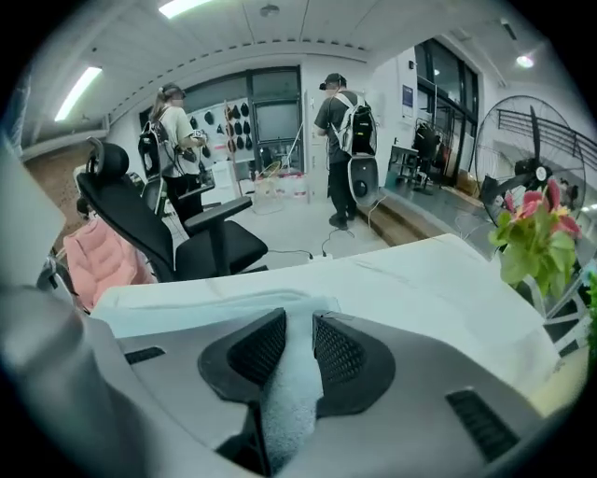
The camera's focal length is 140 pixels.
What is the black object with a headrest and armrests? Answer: An office chair
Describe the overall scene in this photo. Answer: A fisheye view shows a bright indoor workspace with a white table in front and gripper parts along the bottom. Two people wearing caps and backpacks stand farther back, near a wall with dark items hanging on it. There is also seating on the left and pink and red flowers on the right.
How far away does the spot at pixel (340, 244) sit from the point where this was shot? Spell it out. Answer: five feet
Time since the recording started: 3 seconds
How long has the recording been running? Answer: 3 seconds
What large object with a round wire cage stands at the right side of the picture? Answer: A fan
